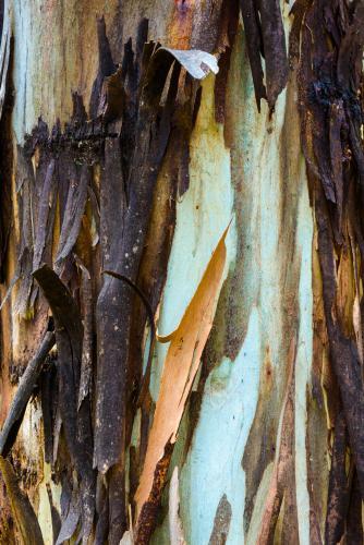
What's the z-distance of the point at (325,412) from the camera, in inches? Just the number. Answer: 43.6
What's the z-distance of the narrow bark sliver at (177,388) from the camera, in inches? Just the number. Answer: 42.0
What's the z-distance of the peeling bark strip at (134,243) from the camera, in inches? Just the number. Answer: 42.2
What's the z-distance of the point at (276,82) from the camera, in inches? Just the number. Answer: 43.0
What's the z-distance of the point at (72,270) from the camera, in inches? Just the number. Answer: 44.1
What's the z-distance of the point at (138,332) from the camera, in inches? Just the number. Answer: 42.8
